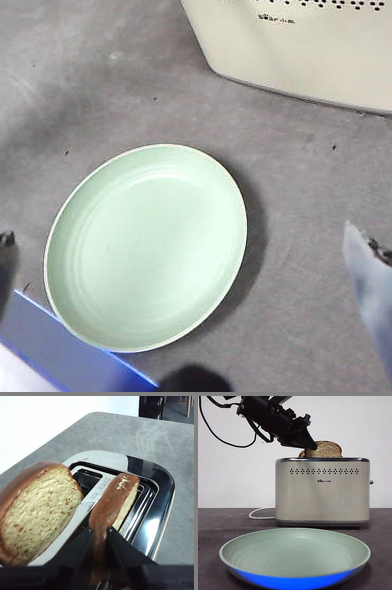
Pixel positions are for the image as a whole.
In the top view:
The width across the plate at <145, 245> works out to 0.20 m.
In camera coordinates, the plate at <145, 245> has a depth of 0.45 m.
